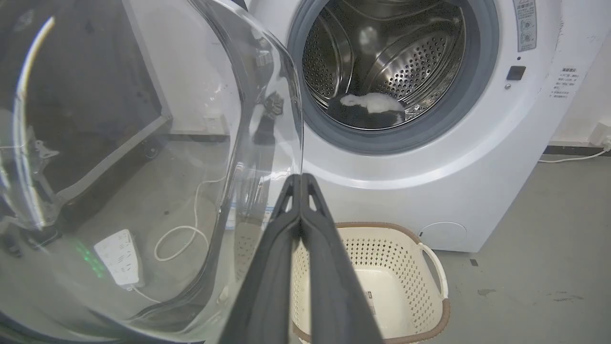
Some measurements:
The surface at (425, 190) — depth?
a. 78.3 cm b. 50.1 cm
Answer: b.
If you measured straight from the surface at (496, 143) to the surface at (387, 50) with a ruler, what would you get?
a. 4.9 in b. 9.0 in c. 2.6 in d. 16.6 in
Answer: d.
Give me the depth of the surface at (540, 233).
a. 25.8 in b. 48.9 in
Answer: a.
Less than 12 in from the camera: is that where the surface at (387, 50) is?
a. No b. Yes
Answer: a.
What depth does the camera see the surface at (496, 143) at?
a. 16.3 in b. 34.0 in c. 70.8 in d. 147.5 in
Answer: a.
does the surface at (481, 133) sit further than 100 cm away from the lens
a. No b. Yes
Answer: a.
